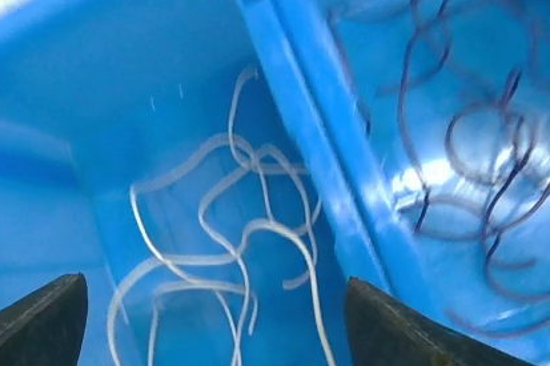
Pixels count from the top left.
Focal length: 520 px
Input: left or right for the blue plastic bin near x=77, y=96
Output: left
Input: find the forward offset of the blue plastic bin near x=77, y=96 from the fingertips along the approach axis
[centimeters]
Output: 13.0
